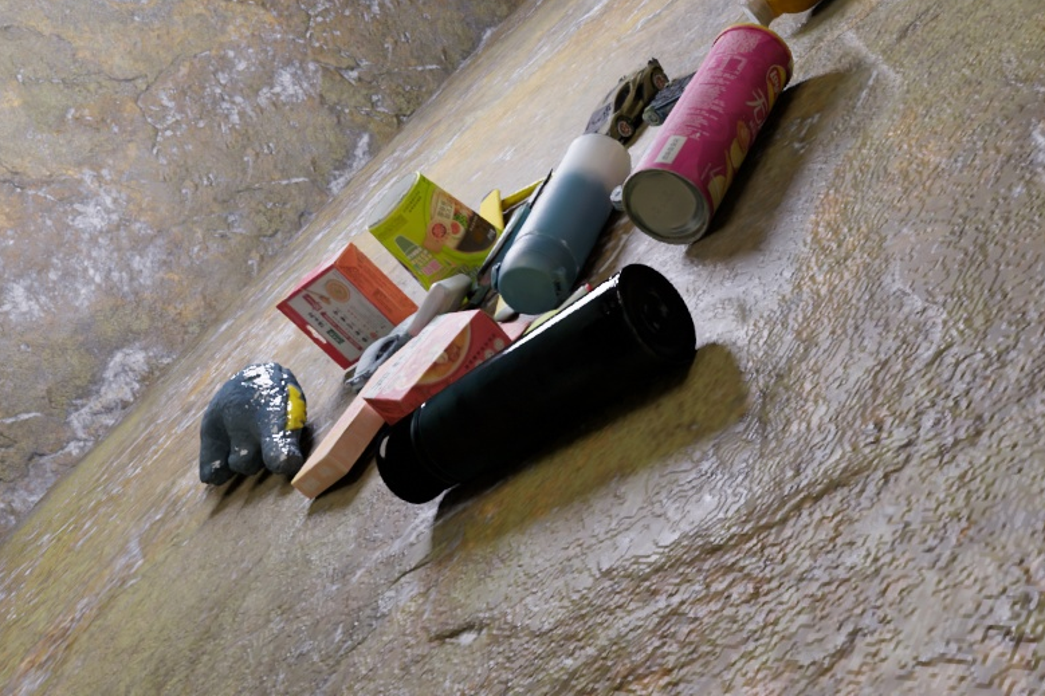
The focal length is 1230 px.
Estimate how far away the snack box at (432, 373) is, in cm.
104.9
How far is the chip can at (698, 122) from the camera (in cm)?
95.8
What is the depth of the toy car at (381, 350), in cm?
125.2
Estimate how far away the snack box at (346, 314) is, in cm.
138.1
